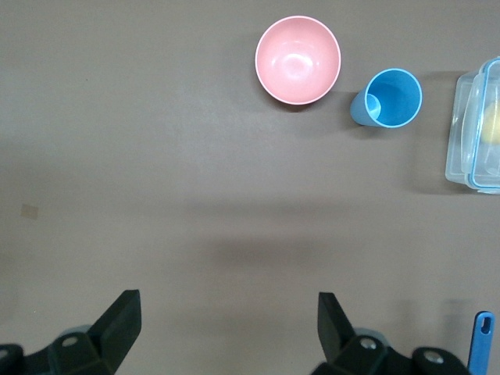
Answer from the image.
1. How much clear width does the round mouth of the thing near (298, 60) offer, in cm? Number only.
13
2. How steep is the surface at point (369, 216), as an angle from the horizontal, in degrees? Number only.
0
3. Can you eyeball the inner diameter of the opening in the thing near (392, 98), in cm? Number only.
8
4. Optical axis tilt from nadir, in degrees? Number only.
6
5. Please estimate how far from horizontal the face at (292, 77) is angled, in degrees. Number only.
1
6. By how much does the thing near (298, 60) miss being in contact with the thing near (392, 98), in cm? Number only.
4
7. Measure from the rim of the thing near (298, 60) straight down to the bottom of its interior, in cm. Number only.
4
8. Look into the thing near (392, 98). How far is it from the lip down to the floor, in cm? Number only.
10
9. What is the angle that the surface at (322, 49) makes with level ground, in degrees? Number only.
49
